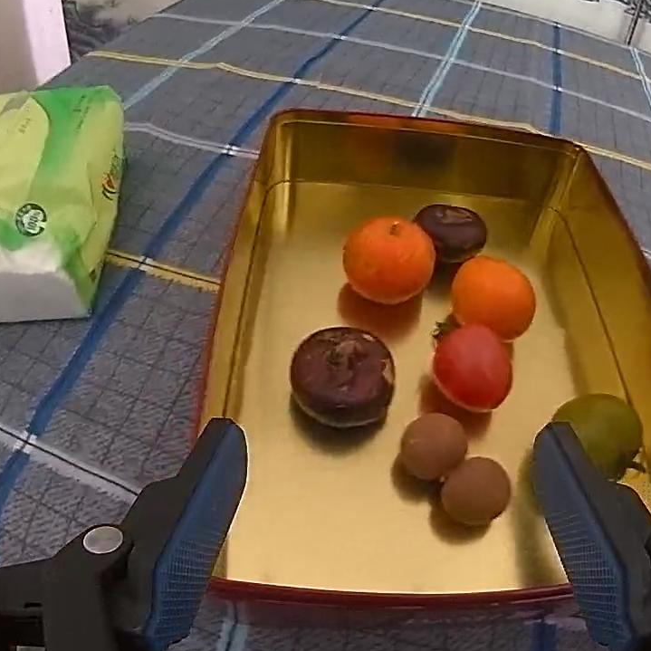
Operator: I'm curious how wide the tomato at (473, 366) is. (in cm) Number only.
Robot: 3
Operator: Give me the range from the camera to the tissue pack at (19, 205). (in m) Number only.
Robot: 0.21
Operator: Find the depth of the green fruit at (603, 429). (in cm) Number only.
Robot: 19
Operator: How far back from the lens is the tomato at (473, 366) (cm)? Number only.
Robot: 21
